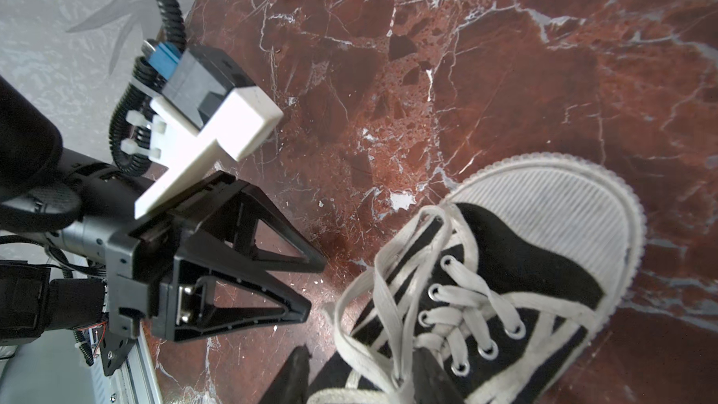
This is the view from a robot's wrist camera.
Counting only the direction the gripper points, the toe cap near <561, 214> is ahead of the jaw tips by 2 inches.
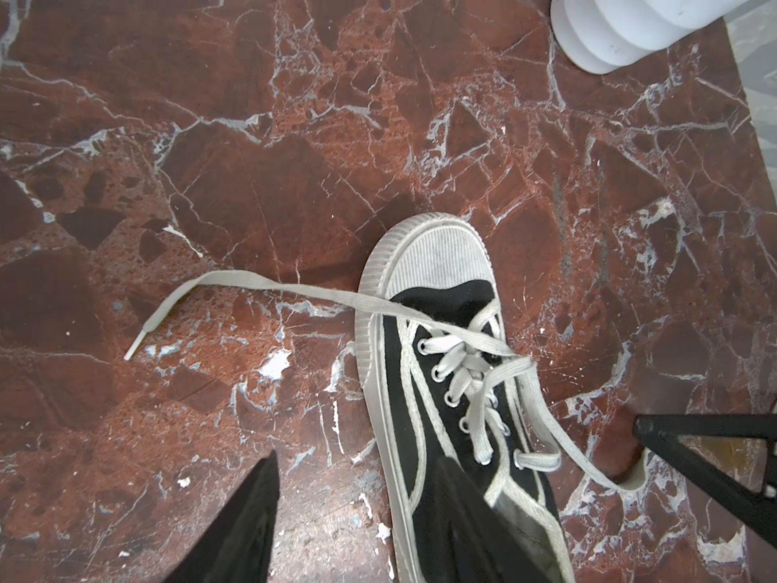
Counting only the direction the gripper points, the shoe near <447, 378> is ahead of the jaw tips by 3 inches.
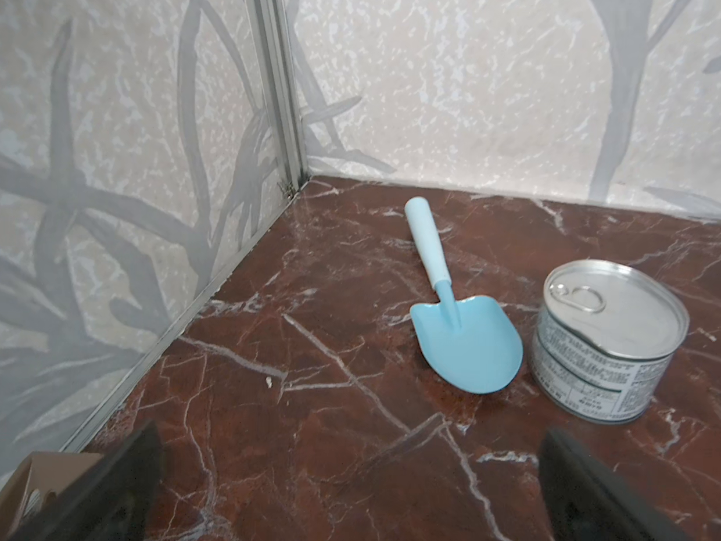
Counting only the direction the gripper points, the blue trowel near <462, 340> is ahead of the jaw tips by 7 inches.
